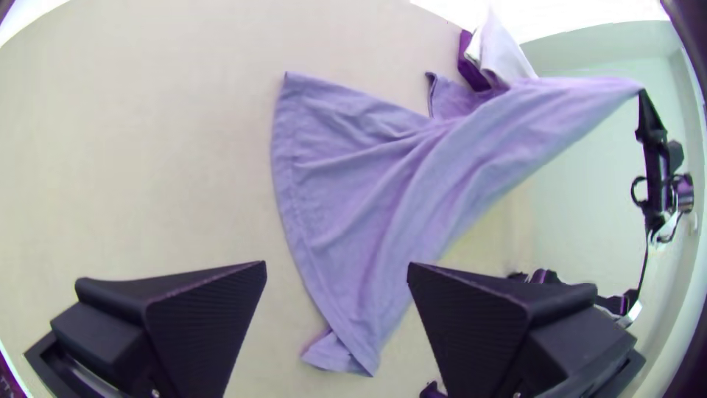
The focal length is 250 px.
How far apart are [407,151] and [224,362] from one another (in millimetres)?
305

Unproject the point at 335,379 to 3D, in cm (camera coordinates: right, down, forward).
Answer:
(0.0, 22.3, 26.7)

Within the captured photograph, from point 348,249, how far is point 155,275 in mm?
200

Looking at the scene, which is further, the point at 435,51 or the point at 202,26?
the point at 435,51

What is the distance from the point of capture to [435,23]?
0.40 meters

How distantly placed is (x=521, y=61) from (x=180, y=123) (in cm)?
60.5

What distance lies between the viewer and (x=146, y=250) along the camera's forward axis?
172mm

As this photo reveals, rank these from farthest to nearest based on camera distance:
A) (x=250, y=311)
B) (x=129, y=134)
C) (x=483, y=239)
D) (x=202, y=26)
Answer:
1. (x=483, y=239)
2. (x=202, y=26)
3. (x=129, y=134)
4. (x=250, y=311)

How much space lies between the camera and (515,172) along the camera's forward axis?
327mm

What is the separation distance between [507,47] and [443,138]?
0.967 ft

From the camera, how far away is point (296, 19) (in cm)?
24.4

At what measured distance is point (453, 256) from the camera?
38.7 cm

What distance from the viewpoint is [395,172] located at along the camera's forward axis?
0.993 feet

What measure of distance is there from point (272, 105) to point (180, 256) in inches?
6.60

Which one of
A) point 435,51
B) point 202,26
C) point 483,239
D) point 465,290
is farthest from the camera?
point 483,239

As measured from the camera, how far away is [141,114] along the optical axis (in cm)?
16.7

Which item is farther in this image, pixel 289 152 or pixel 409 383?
pixel 409 383

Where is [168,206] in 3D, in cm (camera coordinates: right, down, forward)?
(-14.3, 0.2, 18.4)

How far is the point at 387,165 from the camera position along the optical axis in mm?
303

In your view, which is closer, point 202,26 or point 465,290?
point 465,290

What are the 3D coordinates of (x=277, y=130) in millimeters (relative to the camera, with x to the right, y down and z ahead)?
(-57, -71, 235)

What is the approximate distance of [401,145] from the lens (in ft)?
1.01

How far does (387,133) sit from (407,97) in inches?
3.32
